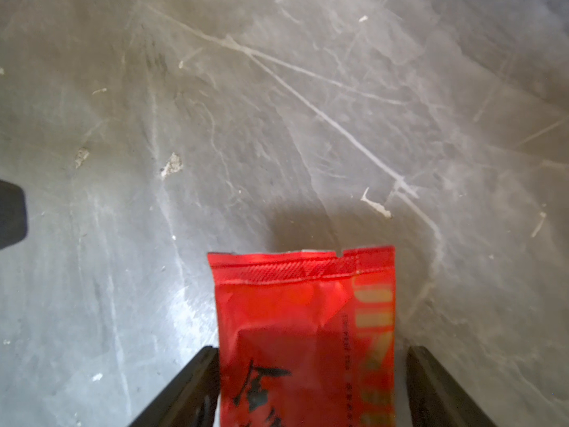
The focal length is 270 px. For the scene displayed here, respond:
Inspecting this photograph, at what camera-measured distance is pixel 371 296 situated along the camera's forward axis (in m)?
0.078

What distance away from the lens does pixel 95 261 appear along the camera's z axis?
0.416 feet

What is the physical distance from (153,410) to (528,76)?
0.519ft

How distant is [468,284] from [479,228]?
2.0 cm

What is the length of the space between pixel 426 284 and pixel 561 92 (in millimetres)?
85

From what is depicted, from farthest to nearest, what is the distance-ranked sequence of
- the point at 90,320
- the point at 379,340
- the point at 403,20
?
the point at 90,320 > the point at 403,20 > the point at 379,340

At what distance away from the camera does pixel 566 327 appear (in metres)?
0.088

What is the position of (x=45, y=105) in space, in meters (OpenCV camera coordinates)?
(-0.111, -0.047, 0.137)

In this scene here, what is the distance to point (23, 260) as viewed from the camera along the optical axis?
135 mm

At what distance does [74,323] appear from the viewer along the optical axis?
0.418ft

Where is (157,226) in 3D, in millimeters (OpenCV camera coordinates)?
(-53, 5, 122)

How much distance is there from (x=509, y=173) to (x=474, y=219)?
0.81 inches

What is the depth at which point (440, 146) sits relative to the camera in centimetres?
10.0

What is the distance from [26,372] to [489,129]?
215 millimetres

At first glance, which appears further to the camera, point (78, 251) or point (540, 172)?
point (78, 251)

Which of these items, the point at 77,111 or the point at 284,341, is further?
the point at 77,111

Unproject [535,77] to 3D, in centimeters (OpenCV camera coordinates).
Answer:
(9.6, -4.8, 9.4)

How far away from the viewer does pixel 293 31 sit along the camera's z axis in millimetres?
114

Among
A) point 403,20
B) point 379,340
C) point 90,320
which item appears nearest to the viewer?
point 379,340

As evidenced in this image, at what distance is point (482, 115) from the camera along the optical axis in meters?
0.097

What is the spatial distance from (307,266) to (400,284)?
0.044m

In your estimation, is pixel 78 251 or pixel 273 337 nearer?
pixel 273 337

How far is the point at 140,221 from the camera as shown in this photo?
0.123 m
